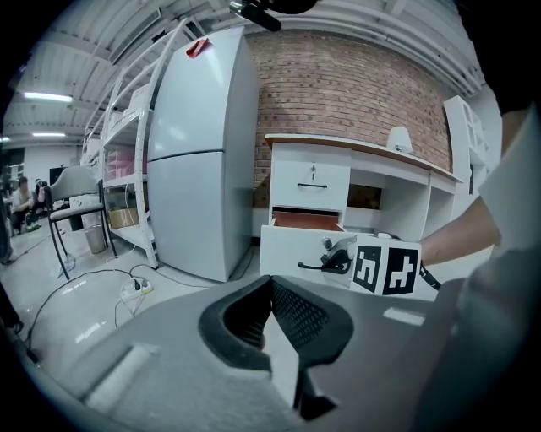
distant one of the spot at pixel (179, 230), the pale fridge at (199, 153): The spot at pixel (179, 230)
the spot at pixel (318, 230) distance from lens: 28 centimetres
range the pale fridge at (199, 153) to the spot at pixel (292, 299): 62 centimetres
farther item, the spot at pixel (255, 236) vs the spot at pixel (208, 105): The spot at pixel (255, 236)
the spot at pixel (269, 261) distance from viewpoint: 31 centimetres
